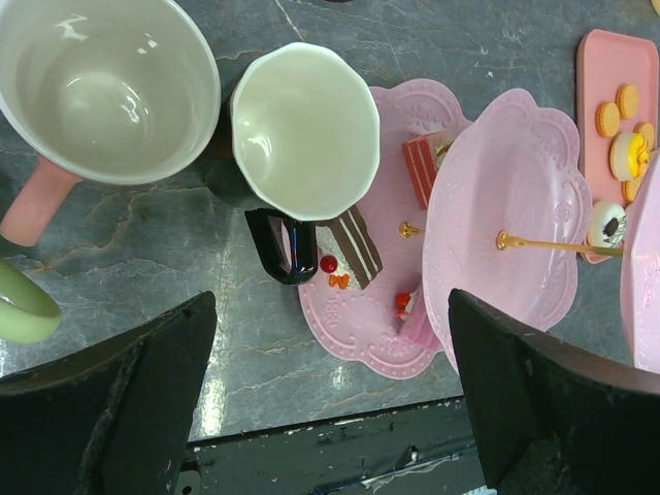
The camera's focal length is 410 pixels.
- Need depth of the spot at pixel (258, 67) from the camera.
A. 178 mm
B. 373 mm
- A
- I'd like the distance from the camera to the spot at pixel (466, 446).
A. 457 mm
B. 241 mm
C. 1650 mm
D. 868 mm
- A
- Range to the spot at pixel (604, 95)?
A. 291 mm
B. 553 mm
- B
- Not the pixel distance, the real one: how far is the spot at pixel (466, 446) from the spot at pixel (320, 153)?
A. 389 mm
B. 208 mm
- A
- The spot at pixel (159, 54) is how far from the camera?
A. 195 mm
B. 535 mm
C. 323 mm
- A
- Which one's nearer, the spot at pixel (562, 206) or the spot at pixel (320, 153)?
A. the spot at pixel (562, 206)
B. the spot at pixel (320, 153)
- B
